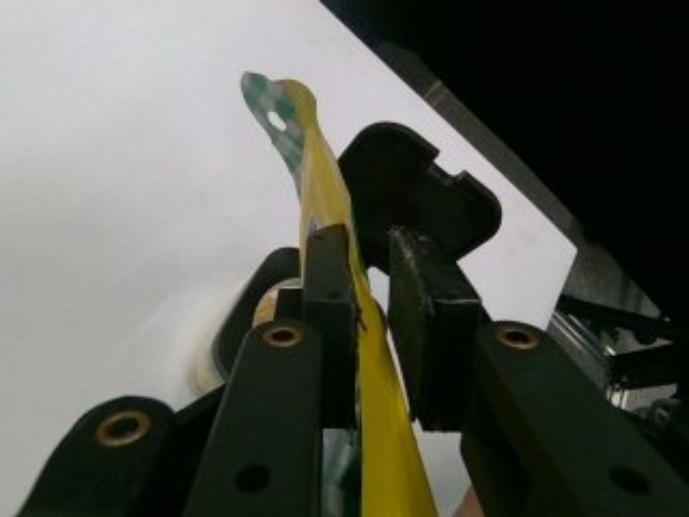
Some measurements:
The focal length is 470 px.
Input: Does pixel (483, 253) or pixel (147, 205) sit farther from the camera?
Output: Pixel (483, 253)
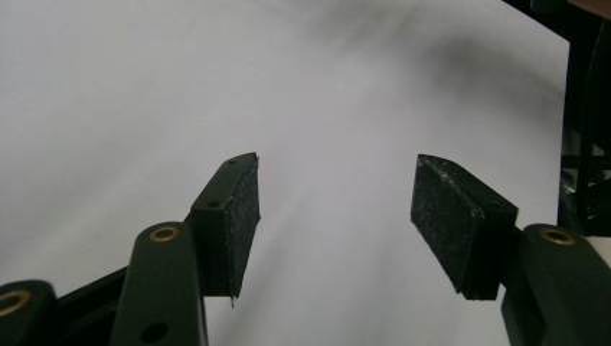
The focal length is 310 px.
Input: Does pixel (166, 163) or pixel (528, 123) sit farther from the camera?
Output: Pixel (528, 123)
